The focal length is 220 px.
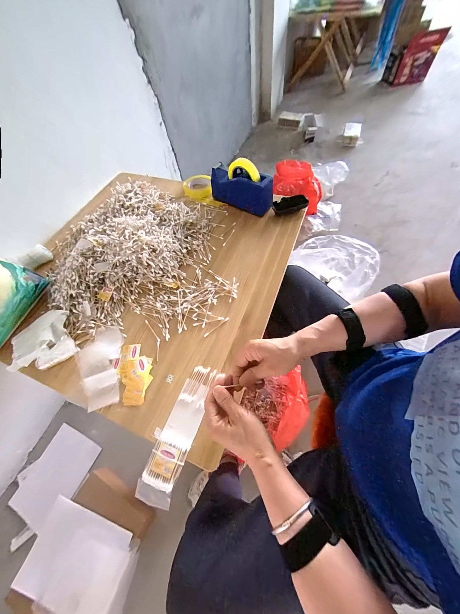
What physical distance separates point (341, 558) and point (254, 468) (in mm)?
112

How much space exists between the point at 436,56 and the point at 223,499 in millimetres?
3049

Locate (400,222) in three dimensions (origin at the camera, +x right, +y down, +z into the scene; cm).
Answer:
(109.1, -53.7, 137.7)

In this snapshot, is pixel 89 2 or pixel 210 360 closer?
pixel 210 360

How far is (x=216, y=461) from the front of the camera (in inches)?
16.50

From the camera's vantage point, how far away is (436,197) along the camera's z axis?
1558 mm

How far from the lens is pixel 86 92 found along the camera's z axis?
1.031 meters

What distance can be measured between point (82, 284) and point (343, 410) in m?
0.696

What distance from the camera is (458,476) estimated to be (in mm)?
166

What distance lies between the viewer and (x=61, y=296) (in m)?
0.586

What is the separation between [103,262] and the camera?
2.023 feet

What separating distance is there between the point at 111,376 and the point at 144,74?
47.28 inches

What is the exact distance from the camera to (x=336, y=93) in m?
1.944

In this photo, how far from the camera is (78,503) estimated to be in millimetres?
869

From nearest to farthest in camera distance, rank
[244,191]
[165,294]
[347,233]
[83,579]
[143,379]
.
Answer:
[143,379] → [165,294] → [244,191] → [83,579] → [347,233]

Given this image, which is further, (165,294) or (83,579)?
(83,579)

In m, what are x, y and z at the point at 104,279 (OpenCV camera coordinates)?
(-0.361, -0.079, 0.620)

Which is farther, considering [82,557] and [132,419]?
[82,557]

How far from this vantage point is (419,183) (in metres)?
1.714

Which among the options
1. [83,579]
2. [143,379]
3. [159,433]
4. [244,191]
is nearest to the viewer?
[159,433]

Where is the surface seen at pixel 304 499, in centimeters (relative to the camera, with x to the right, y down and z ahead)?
(9.0, 23.0, 25.9)

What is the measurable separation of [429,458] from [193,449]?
1.211 feet

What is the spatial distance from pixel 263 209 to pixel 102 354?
0.667 meters
